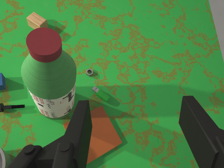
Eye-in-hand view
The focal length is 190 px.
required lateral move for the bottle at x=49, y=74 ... left
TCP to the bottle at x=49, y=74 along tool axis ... 75 mm
